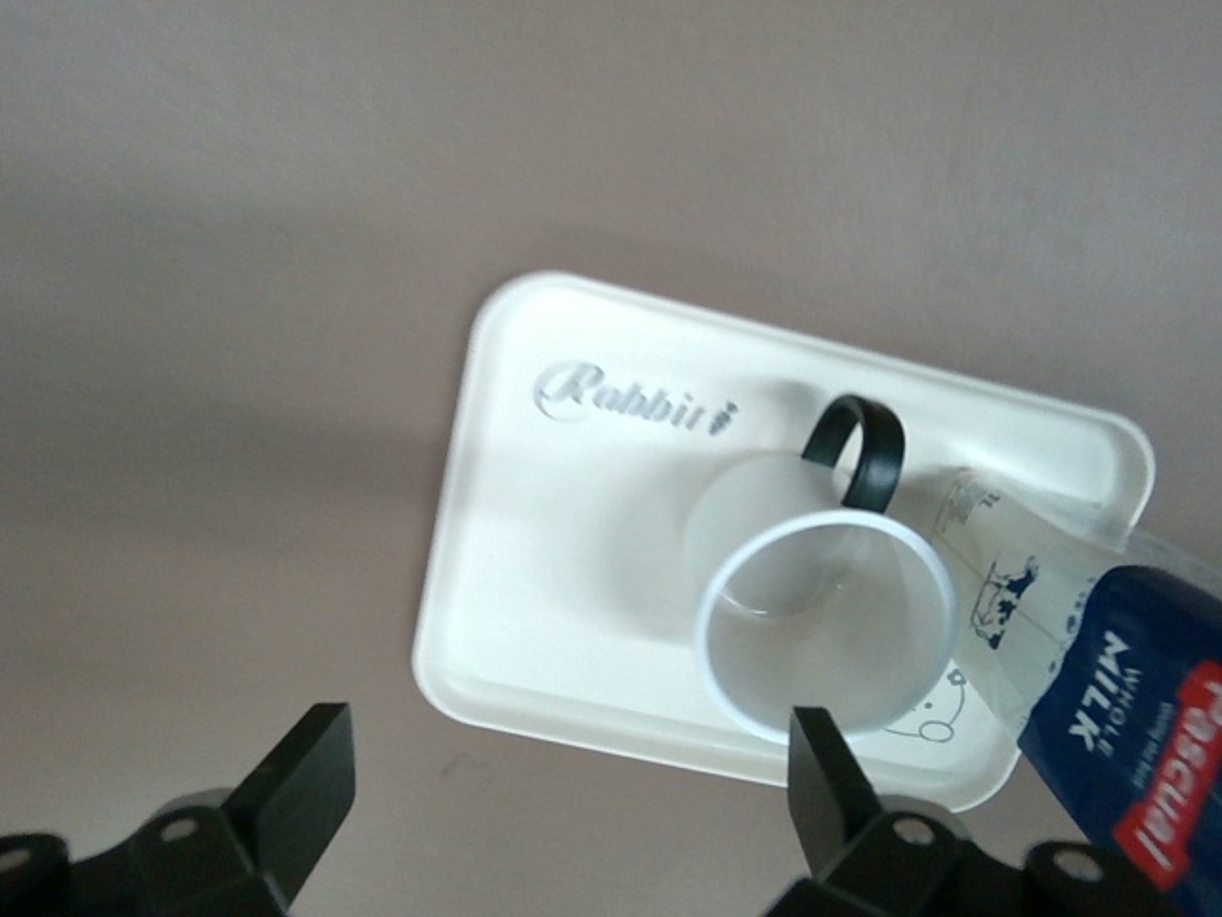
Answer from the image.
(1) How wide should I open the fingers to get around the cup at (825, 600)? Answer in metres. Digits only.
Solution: 0.084
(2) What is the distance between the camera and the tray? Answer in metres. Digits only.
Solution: 0.318
